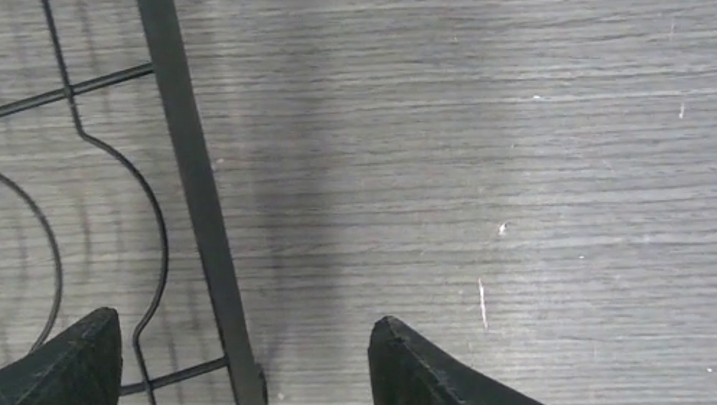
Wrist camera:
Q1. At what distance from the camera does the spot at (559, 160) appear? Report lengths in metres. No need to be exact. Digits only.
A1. 0.21

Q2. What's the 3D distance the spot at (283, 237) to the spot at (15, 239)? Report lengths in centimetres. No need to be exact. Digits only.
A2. 9

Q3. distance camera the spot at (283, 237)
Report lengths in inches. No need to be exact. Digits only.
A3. 8

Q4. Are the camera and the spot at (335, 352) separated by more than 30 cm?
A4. no

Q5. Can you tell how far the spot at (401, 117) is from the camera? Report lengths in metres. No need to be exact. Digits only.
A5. 0.20

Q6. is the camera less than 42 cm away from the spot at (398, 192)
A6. yes

